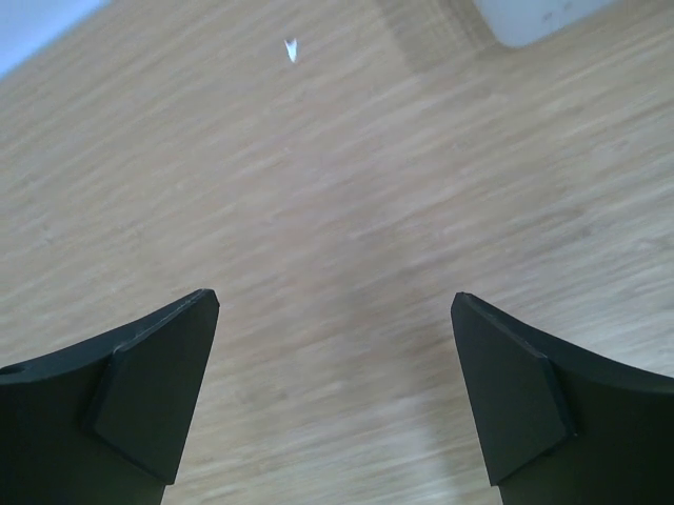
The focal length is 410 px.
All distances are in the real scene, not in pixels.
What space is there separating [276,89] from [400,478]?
0.30 m

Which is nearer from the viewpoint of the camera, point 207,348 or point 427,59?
point 207,348

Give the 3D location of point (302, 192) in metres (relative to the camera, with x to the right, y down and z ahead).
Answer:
(-0.027, -0.045, 0.307)

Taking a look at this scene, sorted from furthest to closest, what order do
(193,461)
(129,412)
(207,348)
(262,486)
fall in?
(193,461), (262,486), (207,348), (129,412)

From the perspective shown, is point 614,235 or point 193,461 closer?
point 614,235

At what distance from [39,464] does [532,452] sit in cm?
9.3

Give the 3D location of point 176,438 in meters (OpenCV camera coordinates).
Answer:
(-0.046, 0.053, 0.116)

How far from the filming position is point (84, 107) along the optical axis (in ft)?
1.36

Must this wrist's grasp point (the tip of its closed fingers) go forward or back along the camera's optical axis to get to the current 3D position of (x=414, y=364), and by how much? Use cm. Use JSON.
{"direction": "forward", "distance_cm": 10.3}

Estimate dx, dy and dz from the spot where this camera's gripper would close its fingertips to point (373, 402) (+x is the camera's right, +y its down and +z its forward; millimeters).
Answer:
(24, 76, 107)

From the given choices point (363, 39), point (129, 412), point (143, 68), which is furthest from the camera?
point (143, 68)

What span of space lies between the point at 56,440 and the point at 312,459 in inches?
8.73

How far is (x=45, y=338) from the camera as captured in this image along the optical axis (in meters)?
0.37

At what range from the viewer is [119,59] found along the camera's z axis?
412 mm

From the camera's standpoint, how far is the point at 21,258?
1.312ft

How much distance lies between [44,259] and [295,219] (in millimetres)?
264

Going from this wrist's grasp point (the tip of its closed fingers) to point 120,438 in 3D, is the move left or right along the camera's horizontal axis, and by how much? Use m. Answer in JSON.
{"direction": "left", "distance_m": 0.043}

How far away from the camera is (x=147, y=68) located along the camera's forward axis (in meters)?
0.39

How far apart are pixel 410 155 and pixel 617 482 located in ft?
0.79

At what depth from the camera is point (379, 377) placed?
0.26 m

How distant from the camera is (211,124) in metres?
0.35

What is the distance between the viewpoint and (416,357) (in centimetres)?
25.3

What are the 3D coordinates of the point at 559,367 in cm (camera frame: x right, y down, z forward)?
(4.4, 2.3, 8.1)

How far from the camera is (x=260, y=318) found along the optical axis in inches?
11.66

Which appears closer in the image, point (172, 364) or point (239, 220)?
point (172, 364)

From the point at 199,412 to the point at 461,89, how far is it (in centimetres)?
29.4

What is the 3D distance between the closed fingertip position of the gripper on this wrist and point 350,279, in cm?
13.0
